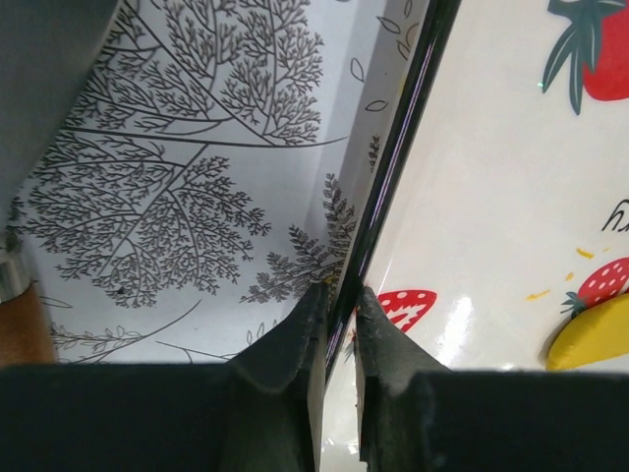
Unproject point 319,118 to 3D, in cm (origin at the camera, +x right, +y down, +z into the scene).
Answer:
(0.2, -3.3, 12.1)

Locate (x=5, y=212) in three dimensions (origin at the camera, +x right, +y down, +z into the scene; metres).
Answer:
(-0.073, -0.005, 0.105)

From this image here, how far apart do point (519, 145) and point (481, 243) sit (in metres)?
0.04

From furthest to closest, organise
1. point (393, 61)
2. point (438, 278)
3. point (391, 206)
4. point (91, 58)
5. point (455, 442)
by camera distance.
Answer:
point (438, 278), point (391, 206), point (393, 61), point (91, 58), point (455, 442)

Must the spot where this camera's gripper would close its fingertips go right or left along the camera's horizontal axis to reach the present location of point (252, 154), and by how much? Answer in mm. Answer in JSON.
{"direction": "left", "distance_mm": 26}

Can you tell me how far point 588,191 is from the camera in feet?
0.53

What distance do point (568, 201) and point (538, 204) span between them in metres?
0.01

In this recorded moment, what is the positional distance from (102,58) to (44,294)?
0.07m

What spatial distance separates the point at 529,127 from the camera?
138 millimetres

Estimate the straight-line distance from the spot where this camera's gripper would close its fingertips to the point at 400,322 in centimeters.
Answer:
4.0

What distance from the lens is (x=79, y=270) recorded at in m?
0.13

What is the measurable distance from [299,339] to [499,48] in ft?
0.33

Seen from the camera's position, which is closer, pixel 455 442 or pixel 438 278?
pixel 455 442

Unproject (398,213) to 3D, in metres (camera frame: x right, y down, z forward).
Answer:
(0.029, -0.008, 0.145)

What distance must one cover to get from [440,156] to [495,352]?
0.12 metres

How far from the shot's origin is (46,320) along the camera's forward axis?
13.2 cm

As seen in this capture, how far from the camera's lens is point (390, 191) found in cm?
13.1

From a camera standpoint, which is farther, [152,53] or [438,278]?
[438,278]

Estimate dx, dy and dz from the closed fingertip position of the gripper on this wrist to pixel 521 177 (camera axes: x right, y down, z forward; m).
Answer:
(0.067, -0.042, 0.000)

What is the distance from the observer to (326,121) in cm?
12.2

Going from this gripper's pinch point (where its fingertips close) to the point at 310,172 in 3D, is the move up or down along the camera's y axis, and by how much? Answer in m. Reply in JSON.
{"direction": "up", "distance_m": 0.039}

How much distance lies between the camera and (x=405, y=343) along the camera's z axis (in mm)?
91

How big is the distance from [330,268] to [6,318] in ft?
0.30

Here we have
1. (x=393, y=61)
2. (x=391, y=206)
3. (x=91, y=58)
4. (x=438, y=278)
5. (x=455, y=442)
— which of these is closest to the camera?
(x=455, y=442)

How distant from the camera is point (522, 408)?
31mm

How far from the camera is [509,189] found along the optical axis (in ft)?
0.49

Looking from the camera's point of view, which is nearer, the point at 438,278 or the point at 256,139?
the point at 256,139
